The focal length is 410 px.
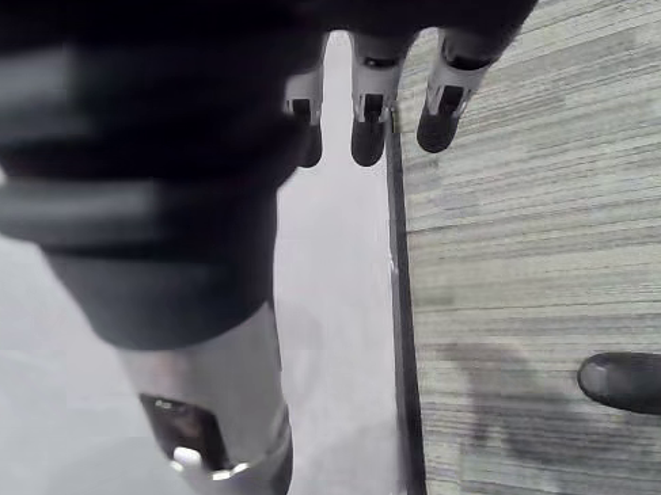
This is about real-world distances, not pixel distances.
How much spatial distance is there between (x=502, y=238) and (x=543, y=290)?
0.098 metres

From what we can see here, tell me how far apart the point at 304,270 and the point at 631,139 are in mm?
499

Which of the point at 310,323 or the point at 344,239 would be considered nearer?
the point at 310,323

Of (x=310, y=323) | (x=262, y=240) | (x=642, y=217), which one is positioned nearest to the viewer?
(x=262, y=240)

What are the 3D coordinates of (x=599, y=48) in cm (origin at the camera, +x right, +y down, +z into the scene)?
(40.7, -30.3, 64.2)

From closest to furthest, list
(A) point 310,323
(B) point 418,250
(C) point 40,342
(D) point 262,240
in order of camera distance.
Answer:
(D) point 262,240
(C) point 40,342
(A) point 310,323
(B) point 418,250

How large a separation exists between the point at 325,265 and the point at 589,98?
1.574 feet

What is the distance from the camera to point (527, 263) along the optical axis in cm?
61.4

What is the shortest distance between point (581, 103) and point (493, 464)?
1.781 feet

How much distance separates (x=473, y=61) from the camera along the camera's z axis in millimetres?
113

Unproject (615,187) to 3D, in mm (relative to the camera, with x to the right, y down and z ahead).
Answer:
(393, -82, 582)

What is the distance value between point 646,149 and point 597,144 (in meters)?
0.058

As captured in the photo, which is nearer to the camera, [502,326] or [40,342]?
[40,342]

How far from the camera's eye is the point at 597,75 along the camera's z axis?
633mm

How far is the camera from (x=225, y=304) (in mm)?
62

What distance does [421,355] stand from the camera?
65.9 centimetres

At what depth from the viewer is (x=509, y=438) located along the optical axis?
0.569m

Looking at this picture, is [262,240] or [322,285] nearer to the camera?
[262,240]

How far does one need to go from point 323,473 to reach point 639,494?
38.4 centimetres

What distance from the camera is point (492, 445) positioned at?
22.75 inches

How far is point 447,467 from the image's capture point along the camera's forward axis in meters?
0.599

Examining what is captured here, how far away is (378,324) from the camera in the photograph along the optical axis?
61.1cm

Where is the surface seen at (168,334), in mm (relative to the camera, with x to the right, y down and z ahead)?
(-25, 13, 62)
